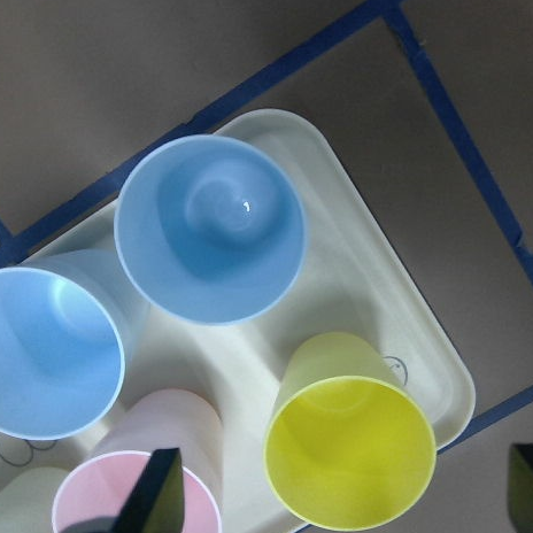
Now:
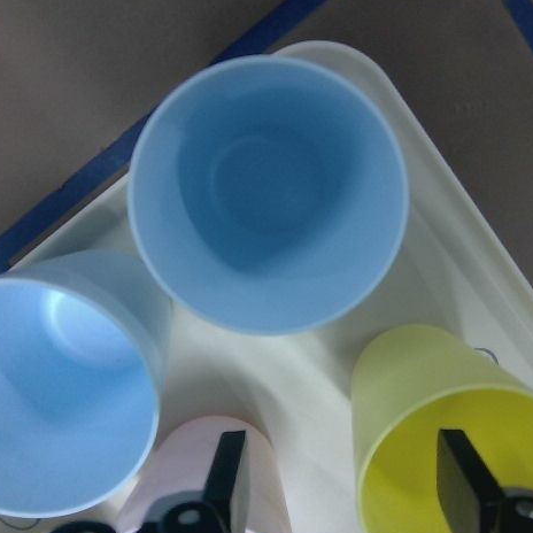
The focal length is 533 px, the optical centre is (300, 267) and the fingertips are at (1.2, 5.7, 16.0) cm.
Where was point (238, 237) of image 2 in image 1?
[203, 250]
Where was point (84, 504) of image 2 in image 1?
[64, 434]
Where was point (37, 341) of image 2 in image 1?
[43, 315]
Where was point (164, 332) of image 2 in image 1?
[138, 318]
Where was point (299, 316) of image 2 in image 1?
[234, 313]
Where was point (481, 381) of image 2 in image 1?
[359, 375]
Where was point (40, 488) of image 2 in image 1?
[35, 421]
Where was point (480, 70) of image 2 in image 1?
[403, 140]
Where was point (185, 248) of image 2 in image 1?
[156, 258]
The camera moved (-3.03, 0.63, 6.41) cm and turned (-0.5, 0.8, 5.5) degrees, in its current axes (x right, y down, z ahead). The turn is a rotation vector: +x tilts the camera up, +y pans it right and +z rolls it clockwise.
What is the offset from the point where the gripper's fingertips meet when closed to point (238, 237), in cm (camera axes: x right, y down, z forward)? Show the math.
Match in image 1: (203, 250)
Lens distortion: small
Without the rotation = (203, 250) rotated by (0.5, -0.8, -5.5) degrees = (194, 255)
Parallax in x = 194 - 238 = -44 px
Pixels from centre = 194 - 300 = -106 px
Depth = (focal length * move right - pixels from centre * move ahead) / parallax = (533 * (-3.03) - (-106) * 6.41) / (-44) = (-1614.99 - (-679.46)) / (-44) = -935.53 / (-44) = 21.3 cm
Right of the camera = (x - centre x) * depth / focal length = (238 - 300) * 21.3 / 533 = -2.5 cm
Down from the camera = (y - centre y) * depth / focal length = (237 - 267) * 21.3 / 533 = -1.2 cm
From the fingertips = (right, down, depth) - fingertips = (-2.5, -1.2, 21.3) - (1.2, 5.7, 16.0) = (-3.7, -6.9, 5.3) cm
If I closed now, would that point be between the fingertips? no
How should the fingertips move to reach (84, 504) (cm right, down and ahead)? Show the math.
Match in image 1: (64, 434)
Lens distortion: small
Without the rotation = (64, 434) rotated by (0.5, -0.8, -5.5) degrees = (73, 452)
Parallax in y = 452 - 504 = -52 px
Pixels from centre = 452 - 267 = 185 px
Depth = (focal length * move down - pixels from centre * move ahead) / parallax = (533 * 0.63 - 185 * 6.41) / (-52) = (335.79 - 1185.85) / (-52) = -850.06 / (-52) = 16.3 cm
Right of the camera = (x - centre x) * depth / focal length = (84 - 300) * 16.3 / 533 = -6.6 cm
Down from the camera = (y - centre y) * depth / focal length = (504 - 267) * 16.3 / 533 = 7.2 cm
From the fingertips = (right, down, depth) - fingertips = (-6.6, 7.2, 16.3) - (1.2, 5.7, 16.0) = (-7.8, 1.5, 0.3) cm
If I closed now, would that point be between the fingertips? no
